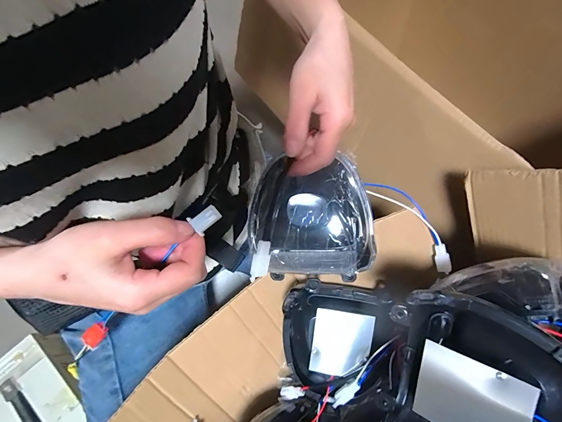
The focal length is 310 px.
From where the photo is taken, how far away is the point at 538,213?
27.6 cm

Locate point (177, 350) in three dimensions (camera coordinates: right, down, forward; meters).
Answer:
(-0.103, 0.142, 0.324)

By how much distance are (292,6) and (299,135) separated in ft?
0.38

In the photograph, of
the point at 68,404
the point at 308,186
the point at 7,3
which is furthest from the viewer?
the point at 68,404

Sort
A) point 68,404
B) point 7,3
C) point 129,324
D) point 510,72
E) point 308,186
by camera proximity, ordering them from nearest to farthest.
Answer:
point 7,3, point 308,186, point 129,324, point 68,404, point 510,72

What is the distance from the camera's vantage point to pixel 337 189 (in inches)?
11.50

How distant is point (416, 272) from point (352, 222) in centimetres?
11.1

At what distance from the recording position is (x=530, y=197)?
0.901ft

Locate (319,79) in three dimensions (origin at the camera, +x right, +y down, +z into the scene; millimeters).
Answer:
(31, -101, 242)

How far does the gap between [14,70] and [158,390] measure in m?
0.28

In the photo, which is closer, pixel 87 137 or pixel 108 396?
pixel 87 137

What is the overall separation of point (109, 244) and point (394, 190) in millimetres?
250

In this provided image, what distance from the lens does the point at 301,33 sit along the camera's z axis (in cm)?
28.3

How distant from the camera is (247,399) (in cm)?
36.0

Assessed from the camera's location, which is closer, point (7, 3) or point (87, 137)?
point (7, 3)

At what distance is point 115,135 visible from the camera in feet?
0.60

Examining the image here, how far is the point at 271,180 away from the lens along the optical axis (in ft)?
1.08

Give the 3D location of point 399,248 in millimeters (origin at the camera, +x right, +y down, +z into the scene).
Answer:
(132, 41, 333)

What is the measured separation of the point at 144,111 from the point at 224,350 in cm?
26.6

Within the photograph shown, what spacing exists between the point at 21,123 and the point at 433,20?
1.11 metres

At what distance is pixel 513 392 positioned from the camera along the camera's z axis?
18.2 cm

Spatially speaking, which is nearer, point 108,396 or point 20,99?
point 20,99

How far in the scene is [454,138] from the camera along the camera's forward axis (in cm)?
35.3
